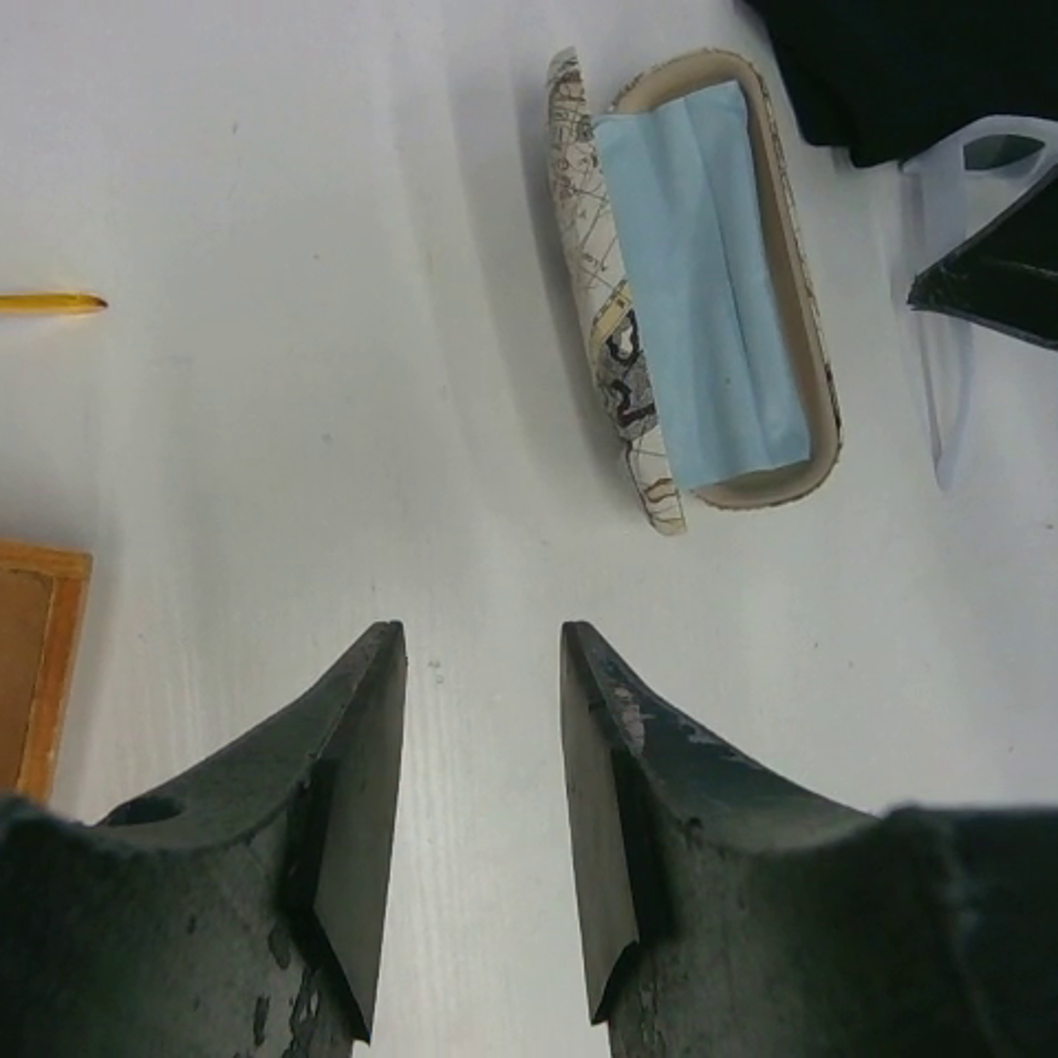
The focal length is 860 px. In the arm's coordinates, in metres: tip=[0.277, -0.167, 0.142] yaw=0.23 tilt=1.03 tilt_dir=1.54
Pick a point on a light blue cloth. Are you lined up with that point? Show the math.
Light blue cloth: pixel (677, 164)
Where the gripper would land if lowered vertically: (315, 628)
Error right in the image: about 0.120 m
Error up in the image: about 0.163 m
Image right, in the arm's axes = (cos(yaw), sin(yaw)) = (cos(0.23), sin(0.23)) = (0.974, 0.228)
Image up, in the arm's axes = (-sin(yaw), cos(yaw)) = (-0.228, 0.974)
Move = error right * image right + error up * image up = 0.120 * (0.974, 0.228) + 0.163 * (-0.228, 0.974) = (0.080, 0.186) m
Goal = tip + move = (0.277, -0.167) + (0.080, 0.186) = (0.357, 0.019) m
Distance to move = sqrt(0.080^2 + 0.186^2) = 0.202 m
Lined up (within 0.02 m)? 0.202 >= 0.02, so no
